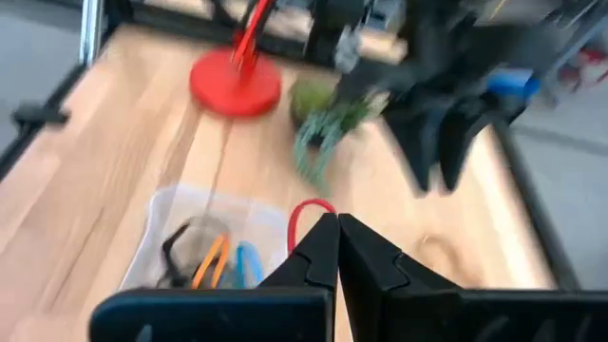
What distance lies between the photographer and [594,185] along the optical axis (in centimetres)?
195.8

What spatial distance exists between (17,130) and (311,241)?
1.559 feet

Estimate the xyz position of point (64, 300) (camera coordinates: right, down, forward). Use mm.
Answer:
(-233, 123, 294)

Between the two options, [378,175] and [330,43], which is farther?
[330,43]

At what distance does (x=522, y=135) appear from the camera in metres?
2.106

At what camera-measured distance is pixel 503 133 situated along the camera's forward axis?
1.955 ft

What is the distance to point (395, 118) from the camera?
0.869 feet

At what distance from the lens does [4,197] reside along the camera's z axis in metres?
0.334

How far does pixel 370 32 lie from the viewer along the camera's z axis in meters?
0.695

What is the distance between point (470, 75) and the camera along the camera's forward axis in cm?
23.9

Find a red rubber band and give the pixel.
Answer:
[306,213]

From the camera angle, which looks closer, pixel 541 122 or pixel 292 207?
pixel 292 207

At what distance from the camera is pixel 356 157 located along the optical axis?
487 mm

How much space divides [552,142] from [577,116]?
1.807 feet

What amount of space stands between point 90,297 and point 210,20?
0.489 m

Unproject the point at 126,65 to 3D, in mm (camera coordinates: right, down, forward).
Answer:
(-282, -172, 484)

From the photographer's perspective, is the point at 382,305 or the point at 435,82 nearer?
the point at 382,305

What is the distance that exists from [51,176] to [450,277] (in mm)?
510
